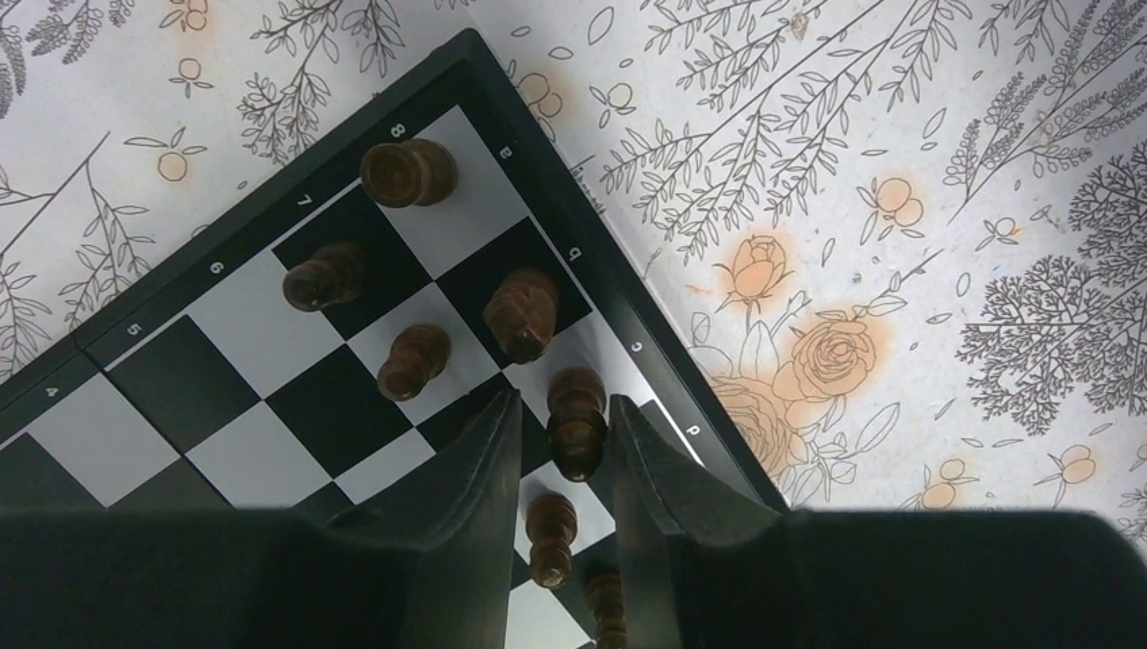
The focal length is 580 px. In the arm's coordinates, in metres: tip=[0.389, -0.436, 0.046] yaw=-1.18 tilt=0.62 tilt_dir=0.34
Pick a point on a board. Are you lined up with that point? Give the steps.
Board: at (200, 404)
Spot straight below the gripper: (567, 404)
Offset right in the picture ≈ -0.107 m
Offset up in the picture ≈ -0.007 m
Picture right, in the arm's axes = (cos(yaw), sin(yaw)) = (cos(-1.18), sin(-1.18)) = (0.381, -0.925)
Picture up, in the arm's axes = (-sin(yaw), cos(yaw)) = (0.925, 0.381)
Move = offset right × picture right + offset up × picture up = -0.107 × (0.381, -0.925) + (-0.007) × (0.925, 0.381) = (-0.047, 0.096) m
New position = tip + move = (0.389, -0.436) + (-0.047, 0.096) = (0.342, -0.340) m
Distance to move = √((-0.047)² + 0.096²) = 0.107 m
Lined up (within 0.02 m)? 0.107 ≥ 0.02, so no
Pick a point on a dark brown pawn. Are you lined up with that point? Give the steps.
Dark brown pawn: at (323, 280)
Spot straight below the gripper: (567, 404)
Offset right in the picture ≈ -0.057 m
Offset up in the picture ≈ 0.033 m
Picture right, in the arm's axes = (cos(yaw), sin(yaw)) = (cos(-1.18), sin(-1.18)) = (0.381, -0.925)
Picture up, in the arm's axes = (-sin(yaw), cos(yaw)) = (0.925, 0.381)
Move = offset right × picture right + offset up × picture up = -0.057 × (0.381, -0.925) + 0.033 × (0.925, 0.381) = (0.009, 0.065) m
New position = tip + move = (0.389, -0.436) + (0.009, 0.065) = (0.398, -0.371) m
Distance to move = √(0.009² + 0.065²) = 0.066 m
Lined up (within 0.02 m)? 0.066 ≥ 0.02, so no
